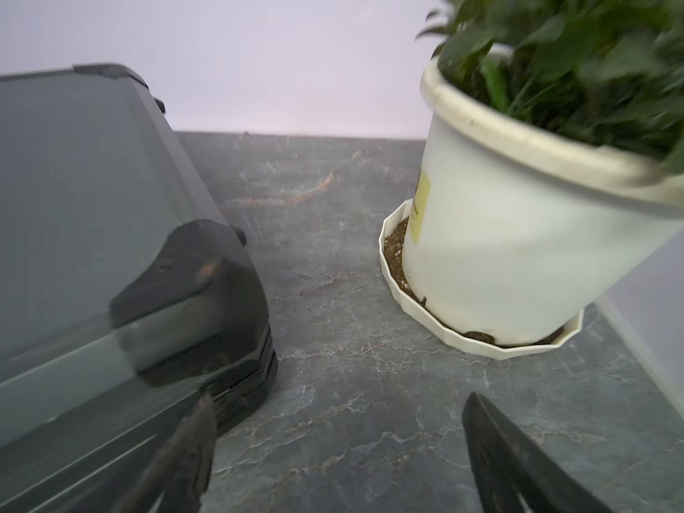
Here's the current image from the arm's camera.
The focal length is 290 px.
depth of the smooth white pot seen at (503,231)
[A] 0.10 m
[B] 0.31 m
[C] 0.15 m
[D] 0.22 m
C
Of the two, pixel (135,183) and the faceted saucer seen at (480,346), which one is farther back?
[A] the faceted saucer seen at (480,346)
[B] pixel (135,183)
A
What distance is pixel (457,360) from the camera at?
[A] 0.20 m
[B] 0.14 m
A
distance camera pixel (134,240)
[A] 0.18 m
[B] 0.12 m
B
